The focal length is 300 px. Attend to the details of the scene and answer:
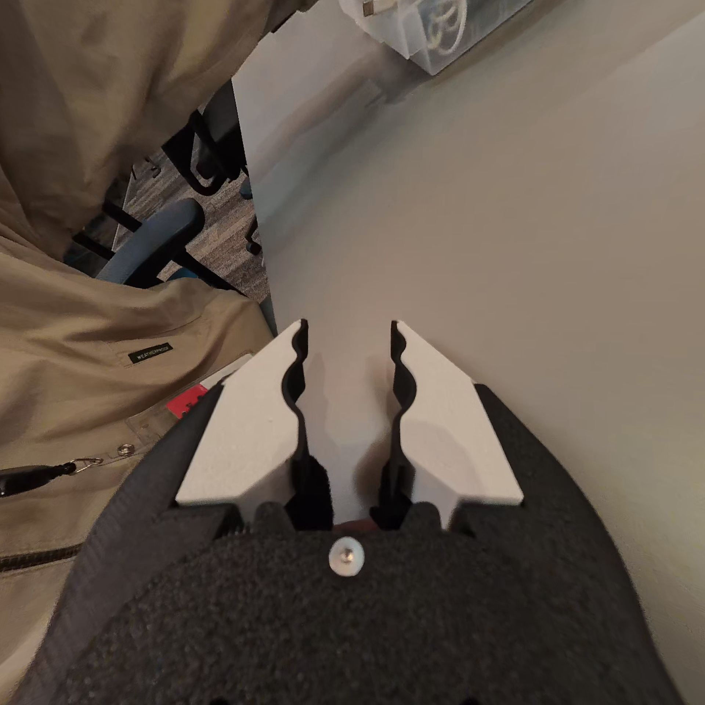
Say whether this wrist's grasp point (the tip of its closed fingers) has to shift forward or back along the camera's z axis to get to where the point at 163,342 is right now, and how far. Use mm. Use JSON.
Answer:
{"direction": "forward", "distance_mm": 151}

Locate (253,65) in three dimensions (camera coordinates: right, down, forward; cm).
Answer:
(-17.4, -50.5, 52.2)

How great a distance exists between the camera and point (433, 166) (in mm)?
217

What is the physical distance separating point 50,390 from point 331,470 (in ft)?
0.724

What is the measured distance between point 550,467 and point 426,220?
176mm

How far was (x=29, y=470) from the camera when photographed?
0.613 ft

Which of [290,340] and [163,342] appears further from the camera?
[163,342]

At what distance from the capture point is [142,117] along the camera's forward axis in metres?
0.229

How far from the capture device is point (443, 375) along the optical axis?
0.096 m

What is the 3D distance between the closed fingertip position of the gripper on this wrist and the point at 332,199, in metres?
0.162

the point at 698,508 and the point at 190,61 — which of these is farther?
the point at 190,61

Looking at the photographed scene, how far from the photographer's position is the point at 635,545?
10.1 cm

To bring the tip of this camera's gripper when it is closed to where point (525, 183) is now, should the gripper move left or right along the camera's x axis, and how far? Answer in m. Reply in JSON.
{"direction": "right", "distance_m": 0.103}

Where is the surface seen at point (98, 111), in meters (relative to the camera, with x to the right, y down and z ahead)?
(-0.181, -0.172, 0.211)

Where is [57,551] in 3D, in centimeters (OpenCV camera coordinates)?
(-18.3, 12.4, 18.4)

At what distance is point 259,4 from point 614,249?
281 mm

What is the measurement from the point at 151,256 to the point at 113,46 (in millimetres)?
206

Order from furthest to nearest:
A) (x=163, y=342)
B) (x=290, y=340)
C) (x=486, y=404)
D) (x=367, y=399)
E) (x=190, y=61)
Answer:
(x=163, y=342) → (x=190, y=61) → (x=367, y=399) → (x=290, y=340) → (x=486, y=404)

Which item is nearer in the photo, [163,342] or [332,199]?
[332,199]

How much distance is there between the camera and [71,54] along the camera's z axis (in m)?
0.193

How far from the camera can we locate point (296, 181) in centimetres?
30.0

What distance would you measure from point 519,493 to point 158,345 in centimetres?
33.1

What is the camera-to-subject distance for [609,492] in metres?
0.108

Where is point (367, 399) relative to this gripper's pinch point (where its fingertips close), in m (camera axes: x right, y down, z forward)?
(0.010, 0.042, 0.017)

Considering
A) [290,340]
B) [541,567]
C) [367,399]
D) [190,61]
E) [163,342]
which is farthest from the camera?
[163,342]

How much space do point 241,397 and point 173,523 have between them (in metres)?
0.036

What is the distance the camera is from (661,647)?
90mm
